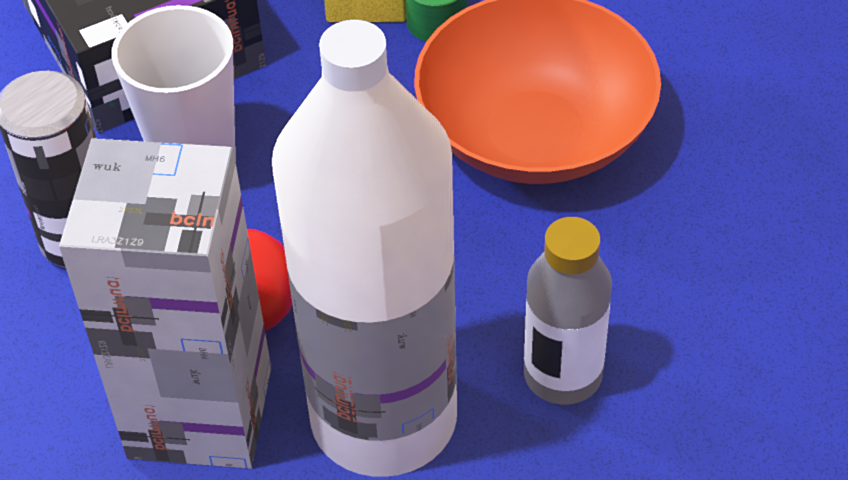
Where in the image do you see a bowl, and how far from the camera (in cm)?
(538, 87), 116.4 cm

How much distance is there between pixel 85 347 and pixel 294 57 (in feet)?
0.90

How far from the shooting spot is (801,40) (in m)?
1.19

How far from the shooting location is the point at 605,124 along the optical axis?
1136 mm

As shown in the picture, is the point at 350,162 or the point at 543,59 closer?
the point at 350,162

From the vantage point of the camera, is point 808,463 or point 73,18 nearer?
point 808,463

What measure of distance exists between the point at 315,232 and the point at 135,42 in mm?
308

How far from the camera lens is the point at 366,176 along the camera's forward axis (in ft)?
2.59

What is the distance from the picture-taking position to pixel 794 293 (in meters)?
1.06

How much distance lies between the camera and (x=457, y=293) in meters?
1.06

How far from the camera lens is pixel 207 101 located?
3.409ft

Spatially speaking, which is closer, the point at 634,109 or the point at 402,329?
the point at 402,329

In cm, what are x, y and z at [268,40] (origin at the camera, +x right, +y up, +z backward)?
(-11.1, 14.2, -120.5)

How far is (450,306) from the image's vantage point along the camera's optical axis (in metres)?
0.90

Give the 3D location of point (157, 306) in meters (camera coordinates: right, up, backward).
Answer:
(-0.137, -0.034, -0.866)

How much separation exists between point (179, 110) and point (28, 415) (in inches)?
8.09

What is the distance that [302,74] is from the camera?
118.3 centimetres

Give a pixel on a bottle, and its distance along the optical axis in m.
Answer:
[370,259], 0.819 m

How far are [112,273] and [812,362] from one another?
43.3 centimetres
